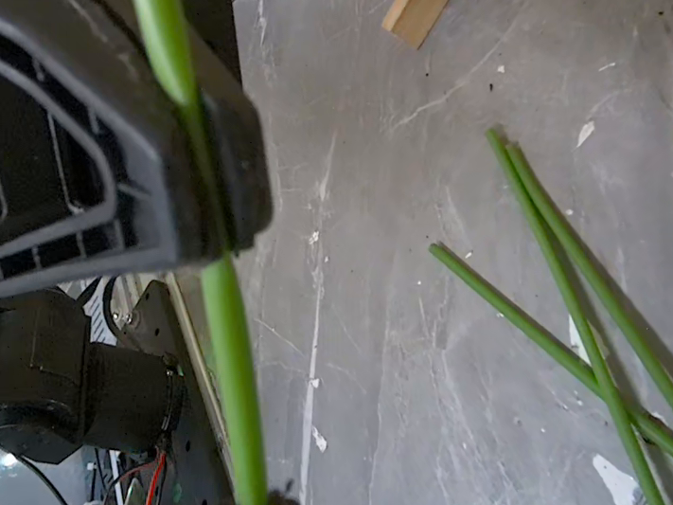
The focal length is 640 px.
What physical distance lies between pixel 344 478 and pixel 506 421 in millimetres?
92

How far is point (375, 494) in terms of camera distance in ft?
1.05

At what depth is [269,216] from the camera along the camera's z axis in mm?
80

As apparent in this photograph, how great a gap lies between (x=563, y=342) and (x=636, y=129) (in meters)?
0.09

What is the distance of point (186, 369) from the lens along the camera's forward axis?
43.6 cm

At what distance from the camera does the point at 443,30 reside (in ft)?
1.19

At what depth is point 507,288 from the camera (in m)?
0.30

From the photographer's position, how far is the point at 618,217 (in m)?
0.27

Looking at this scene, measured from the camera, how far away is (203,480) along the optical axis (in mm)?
394

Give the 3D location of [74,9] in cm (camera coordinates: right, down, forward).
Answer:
(-3.8, -3.3, 8.6)

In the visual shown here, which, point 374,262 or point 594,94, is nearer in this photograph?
point 594,94

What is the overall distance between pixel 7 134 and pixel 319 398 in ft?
0.91

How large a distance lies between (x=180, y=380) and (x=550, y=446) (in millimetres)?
246

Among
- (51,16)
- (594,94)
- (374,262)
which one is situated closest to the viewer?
(51,16)

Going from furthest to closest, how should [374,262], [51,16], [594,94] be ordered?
1. [374,262]
2. [594,94]
3. [51,16]

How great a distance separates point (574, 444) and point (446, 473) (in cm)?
5.7

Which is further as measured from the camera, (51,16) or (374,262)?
(374,262)

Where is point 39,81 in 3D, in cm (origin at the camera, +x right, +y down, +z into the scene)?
(-4.3, -2.3, 8.6)

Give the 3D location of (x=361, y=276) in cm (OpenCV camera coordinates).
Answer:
(1.1, 1.0, 36.1)

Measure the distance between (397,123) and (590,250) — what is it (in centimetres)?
13.4

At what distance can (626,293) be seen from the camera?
263 millimetres

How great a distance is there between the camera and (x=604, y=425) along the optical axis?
25.8 centimetres
